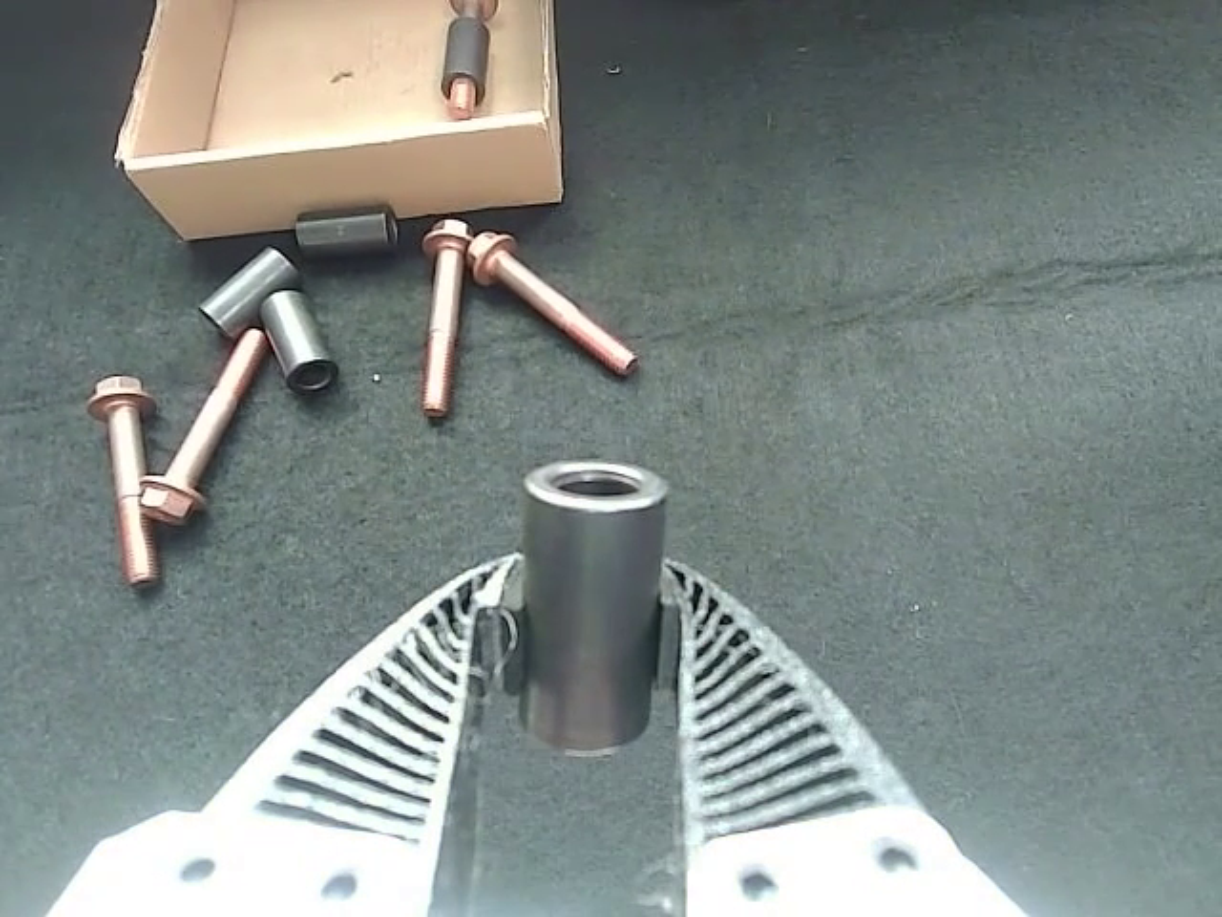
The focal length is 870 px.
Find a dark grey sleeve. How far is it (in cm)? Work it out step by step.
Position in the image: (592, 600)
Opposite edges: (587, 752), (596, 462)
Size in pixels = √((596 − 587)² + (752 − 462)²) = 290 px
True size ≈ 4.2 cm
Distance = focal length × true size ÷ size in pixels = 870 × 4.2 ÷ 290 = 12.6 cm
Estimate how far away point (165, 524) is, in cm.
30.2
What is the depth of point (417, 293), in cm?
33.9
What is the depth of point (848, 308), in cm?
31.2
